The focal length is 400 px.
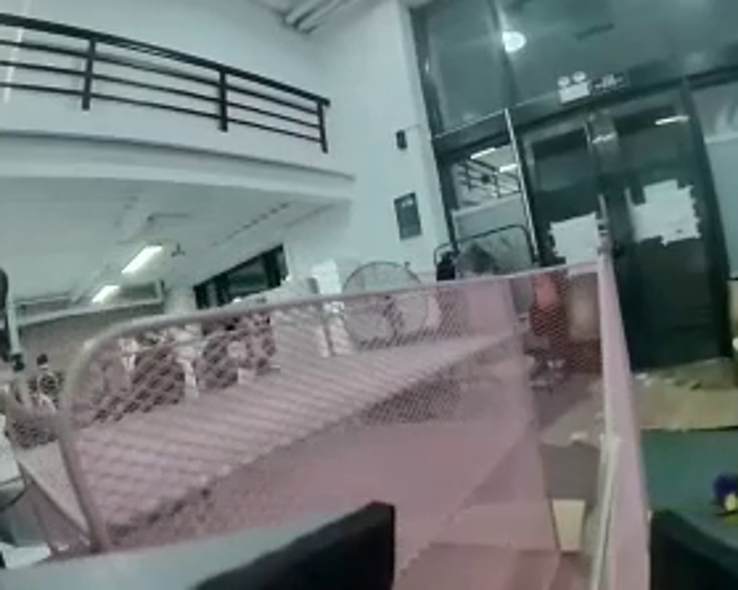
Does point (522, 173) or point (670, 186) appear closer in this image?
point (670, 186)

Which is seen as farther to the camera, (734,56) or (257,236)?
(257,236)

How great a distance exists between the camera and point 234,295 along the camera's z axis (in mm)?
7038

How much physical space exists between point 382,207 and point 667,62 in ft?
10.357

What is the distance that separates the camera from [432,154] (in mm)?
4127

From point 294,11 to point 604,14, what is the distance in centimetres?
349.5

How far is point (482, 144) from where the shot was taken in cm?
381.1

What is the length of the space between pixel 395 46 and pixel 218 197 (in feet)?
7.861

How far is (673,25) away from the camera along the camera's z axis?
244.9cm

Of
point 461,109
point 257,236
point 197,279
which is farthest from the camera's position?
point 197,279

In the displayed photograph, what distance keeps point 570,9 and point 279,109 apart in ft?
10.325

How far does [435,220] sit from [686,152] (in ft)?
8.102

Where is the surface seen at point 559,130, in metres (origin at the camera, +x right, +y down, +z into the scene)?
(1.658, -1.567, 3.257)

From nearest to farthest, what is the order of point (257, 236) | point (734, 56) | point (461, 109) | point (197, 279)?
point (734, 56)
point (461, 109)
point (257, 236)
point (197, 279)

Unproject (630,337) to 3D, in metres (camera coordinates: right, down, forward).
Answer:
(2.271, 0.373, 2.977)

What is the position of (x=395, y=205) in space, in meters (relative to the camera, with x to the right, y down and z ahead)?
(0.254, -0.951, 4.271)

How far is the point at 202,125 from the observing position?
3.679 meters

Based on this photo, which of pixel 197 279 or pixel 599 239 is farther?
pixel 197 279

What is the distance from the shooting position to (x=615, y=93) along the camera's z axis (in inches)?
111.15

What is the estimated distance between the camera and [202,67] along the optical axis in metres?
3.729

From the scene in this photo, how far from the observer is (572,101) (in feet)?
10.118

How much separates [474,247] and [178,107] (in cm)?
297.1

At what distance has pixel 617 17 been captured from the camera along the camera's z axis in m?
2.785
